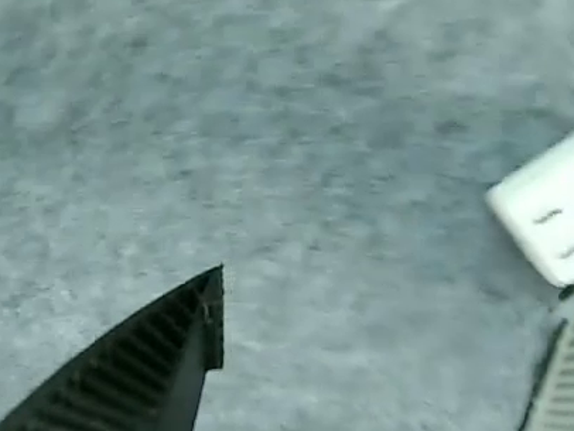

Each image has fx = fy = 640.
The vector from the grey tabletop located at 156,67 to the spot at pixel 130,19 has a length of 0.6 in.
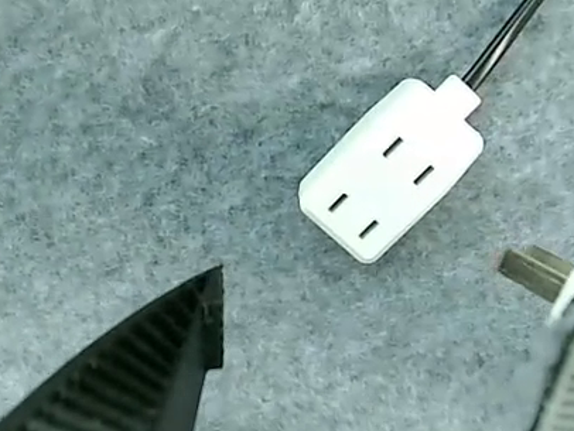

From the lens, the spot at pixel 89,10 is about 7.2 in away.
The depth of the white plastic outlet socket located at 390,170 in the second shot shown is 7.0 in.
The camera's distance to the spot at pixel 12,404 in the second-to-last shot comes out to 8.7 in.
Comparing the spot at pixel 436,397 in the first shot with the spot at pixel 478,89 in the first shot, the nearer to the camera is the spot at pixel 478,89 in the first shot.
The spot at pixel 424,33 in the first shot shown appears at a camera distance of 6.9 in.
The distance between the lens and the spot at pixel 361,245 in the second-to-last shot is 7.7 in.
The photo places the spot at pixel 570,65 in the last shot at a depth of 7.3 in.
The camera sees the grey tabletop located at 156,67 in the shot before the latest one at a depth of 7.2 in.
